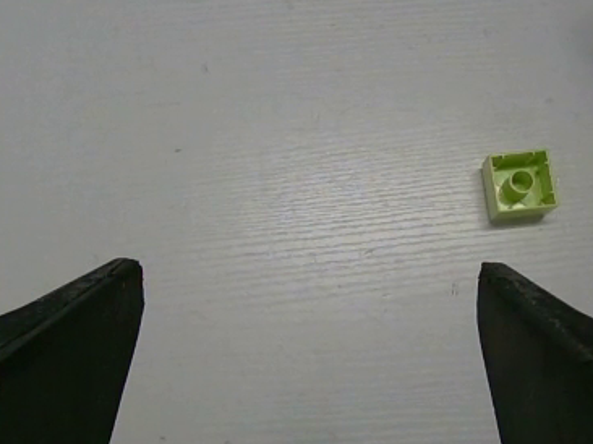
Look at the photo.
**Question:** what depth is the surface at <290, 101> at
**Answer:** The surface at <290, 101> sits about 367 mm away.

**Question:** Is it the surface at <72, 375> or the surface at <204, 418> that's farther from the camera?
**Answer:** I think the surface at <204, 418>.

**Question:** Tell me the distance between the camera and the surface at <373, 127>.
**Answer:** 360 mm or so.

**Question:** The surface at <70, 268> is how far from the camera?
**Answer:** 359 mm.

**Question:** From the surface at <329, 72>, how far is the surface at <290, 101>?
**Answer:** 29 mm or so.

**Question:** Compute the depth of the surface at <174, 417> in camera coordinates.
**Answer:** Approximately 338 mm.

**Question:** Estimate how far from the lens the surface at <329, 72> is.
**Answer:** That's 369 mm.

